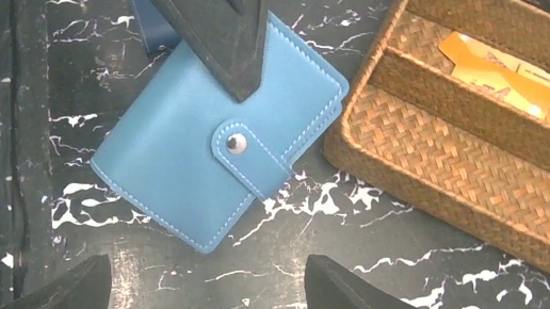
1. Would a person carrying the card holder at (197, 152) over to the wicker basket at (530, 189) have to move it toward the right or the left side of the photo? Answer in JSON.
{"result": "right"}
2. Which way does the card holder at (197, 152) need to move relative to the camera to reach the wicker basket at (530, 189), farther or closer? Answer in JSON.
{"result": "farther"}
